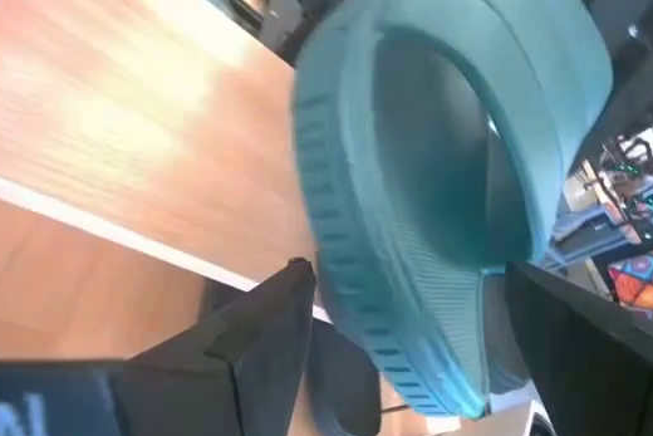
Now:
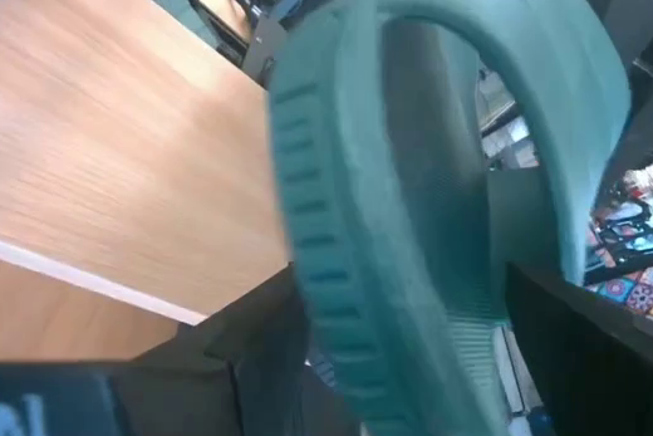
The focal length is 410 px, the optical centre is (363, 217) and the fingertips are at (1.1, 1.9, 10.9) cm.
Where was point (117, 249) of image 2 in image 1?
[145, 205]
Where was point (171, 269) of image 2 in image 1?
[195, 225]
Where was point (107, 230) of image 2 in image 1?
[134, 188]
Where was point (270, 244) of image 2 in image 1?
[285, 203]
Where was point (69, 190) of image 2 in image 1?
[97, 150]
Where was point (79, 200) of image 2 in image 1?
[108, 159]
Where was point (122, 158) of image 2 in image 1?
[146, 122]
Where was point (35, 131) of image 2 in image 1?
[66, 95]
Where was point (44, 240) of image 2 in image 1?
[77, 195]
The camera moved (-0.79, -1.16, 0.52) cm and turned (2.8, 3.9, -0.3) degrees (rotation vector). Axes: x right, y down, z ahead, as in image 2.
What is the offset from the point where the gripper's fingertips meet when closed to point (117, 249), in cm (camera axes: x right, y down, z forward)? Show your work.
Match in image 1: (145, 205)
Lens distortion: small
Corrected for the turn = (145, 205) rotated by (-2.8, -3.9, 0.3) degrees = (108, 224)
Disparity in y = 224 - 249 = -25 px
Pixels from centre = 224 - 217 = 7 px
Depth = (focal length · move down - pixels from centre · move ahead) / disparity = (410 · (-1.16) - 7 · 0.52) / (-25) = (-475.6 - 3.64) / (-25) = -479.24 / (-25) = 19.2 cm
Right of the camera ≈ -11.7 cm
Down from the camera ≈ 1.5 cm
Offset = (right, down, depth) - fingertips = (-11.7, 1.5, 19.2) - (1.1, 1.9, 10.9) = (-12.8, -0.4, 8.3) cm
Between the fingers? no
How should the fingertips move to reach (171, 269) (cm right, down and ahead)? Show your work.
Match in image 1: (195, 225)
Lens distortion: small
Corrected for the turn = (195, 225) rotated by (-2.8, -3.9, 0.3) degrees = (161, 245)
Disparity in y = 245 - 269 = -24 px
Pixels from centre = 245 - 217 = 28 px
Depth = (focal length · move down - pixels from centre · move ahead) / disparity = (410 · (-1.16) - 28 · 0.52) / (-24) = (-475.6 - 14.56) / (-24) = -490.16 / (-24) = 20.4 cm
Right of the camera = (x - centre x) · depth / focal length = (171 - 363) · 20.4 / 410 = -9.6 cm
Down from the camera = (y - centre y) · depth / focal length = (269 - 217) · 20.4 / 410 = 2.6 cm
Offset = (right, down, depth) - fingertips = (-9.6, 2.6, 20.4) - (1.1, 1.9, 10.9) = (-10.7, 0.7, 9.5) cm
Between the fingers? no
